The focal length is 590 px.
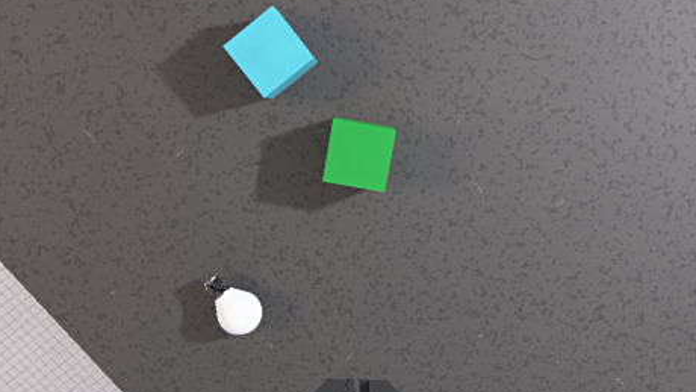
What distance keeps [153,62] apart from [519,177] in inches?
10.72

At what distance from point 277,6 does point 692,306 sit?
382mm

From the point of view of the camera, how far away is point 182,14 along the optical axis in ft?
1.353

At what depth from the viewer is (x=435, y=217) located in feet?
1.412

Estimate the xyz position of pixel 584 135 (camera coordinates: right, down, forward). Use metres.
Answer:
(0.172, -0.044, 0.418)

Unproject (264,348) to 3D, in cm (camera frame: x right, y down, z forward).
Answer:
(-6.4, 11.7, 45.0)

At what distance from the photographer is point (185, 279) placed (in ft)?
1.451

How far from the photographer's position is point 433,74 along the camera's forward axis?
1.359ft

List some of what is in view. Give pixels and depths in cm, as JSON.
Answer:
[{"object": "bulb", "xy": [235, 306], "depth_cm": 41.5}, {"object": "block", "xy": [359, 155], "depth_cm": 38.3}]

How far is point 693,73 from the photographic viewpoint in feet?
1.344

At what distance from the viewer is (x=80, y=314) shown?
448 millimetres

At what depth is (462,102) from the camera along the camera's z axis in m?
0.417

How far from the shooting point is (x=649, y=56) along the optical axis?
409 millimetres
